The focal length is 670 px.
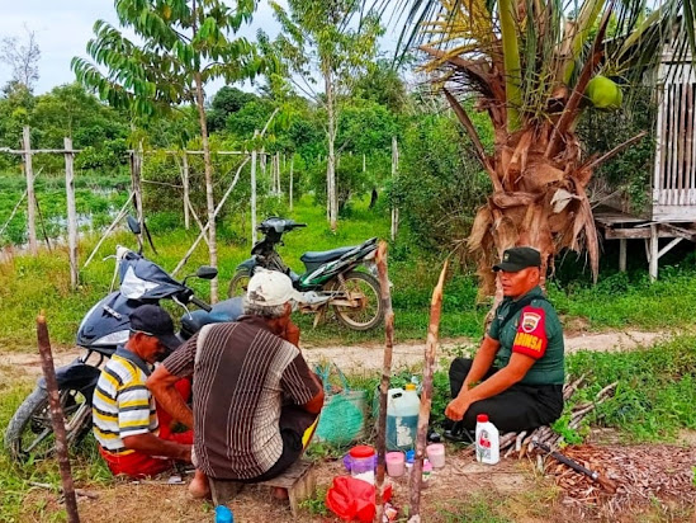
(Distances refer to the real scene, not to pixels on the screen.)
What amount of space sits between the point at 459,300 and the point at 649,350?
115 inches

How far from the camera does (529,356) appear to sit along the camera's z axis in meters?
4.03

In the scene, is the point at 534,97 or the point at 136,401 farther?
the point at 534,97

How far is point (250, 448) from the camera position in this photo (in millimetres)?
3315

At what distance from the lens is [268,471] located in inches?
134

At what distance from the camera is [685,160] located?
30.9ft

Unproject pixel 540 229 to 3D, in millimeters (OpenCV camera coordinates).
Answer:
(1433, -240, 5010)

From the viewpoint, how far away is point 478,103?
5.20 meters

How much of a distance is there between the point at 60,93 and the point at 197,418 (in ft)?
96.4

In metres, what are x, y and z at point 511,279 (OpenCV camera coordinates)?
(1.02, 0.11, 4.20)

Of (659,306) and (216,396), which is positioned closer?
(216,396)

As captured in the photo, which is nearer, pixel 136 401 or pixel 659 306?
pixel 136 401

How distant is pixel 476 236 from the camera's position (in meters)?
5.24

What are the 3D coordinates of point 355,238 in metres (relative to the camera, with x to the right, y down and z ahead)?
(0.16, -0.50, 14.29)

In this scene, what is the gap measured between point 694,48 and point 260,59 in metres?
4.66

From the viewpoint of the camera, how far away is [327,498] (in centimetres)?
350

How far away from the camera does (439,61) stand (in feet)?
16.0

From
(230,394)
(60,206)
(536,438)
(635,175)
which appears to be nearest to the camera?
(230,394)

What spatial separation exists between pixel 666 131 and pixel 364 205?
1126 cm

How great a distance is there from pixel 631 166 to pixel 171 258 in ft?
23.4

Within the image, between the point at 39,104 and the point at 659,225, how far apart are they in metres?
26.1

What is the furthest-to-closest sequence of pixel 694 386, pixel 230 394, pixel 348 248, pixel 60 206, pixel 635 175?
1. pixel 60 206
2. pixel 635 175
3. pixel 348 248
4. pixel 694 386
5. pixel 230 394

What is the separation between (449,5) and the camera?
4.60 metres
